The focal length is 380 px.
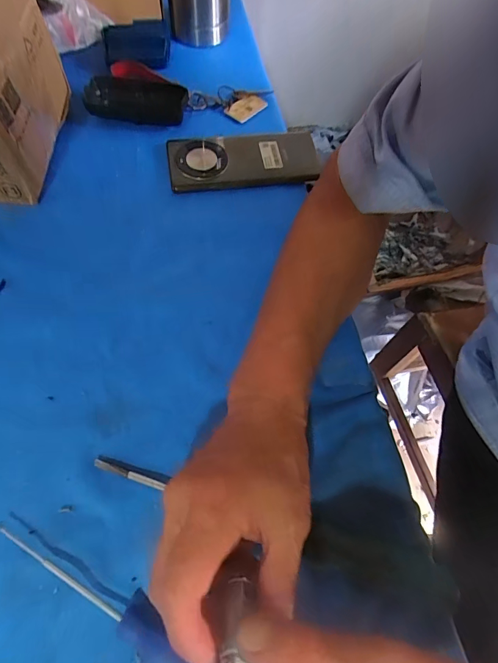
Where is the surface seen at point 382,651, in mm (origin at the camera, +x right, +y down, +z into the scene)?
(59, 140, 169)

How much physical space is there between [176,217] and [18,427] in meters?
0.231

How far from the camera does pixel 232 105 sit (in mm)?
442

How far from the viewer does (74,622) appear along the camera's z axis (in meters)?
0.242

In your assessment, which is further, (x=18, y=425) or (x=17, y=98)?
(x=17, y=98)

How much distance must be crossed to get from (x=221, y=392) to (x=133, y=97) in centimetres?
35.9

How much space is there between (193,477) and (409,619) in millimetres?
175

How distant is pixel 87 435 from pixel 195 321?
0.126m

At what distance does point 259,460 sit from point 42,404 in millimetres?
186

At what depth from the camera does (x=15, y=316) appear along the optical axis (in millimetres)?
329

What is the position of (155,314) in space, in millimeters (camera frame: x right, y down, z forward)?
(-83, -15, 341)

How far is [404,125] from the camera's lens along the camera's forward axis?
0.268 meters

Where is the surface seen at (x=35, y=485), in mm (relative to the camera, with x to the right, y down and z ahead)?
(-154, 111, 277)

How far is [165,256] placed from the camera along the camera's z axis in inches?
14.23

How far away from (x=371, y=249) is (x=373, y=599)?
0.852 ft

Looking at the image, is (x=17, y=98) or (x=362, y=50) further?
(x=362, y=50)

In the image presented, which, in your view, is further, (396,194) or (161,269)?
(161,269)

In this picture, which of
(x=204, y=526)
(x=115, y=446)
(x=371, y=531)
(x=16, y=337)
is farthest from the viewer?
(x=16, y=337)

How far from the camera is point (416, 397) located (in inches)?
37.27

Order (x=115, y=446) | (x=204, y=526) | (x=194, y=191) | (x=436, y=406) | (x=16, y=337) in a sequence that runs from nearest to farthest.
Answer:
(x=204, y=526)
(x=115, y=446)
(x=16, y=337)
(x=194, y=191)
(x=436, y=406)

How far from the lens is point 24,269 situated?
1.157ft

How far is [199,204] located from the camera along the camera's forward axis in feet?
1.273

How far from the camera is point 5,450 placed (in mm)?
285
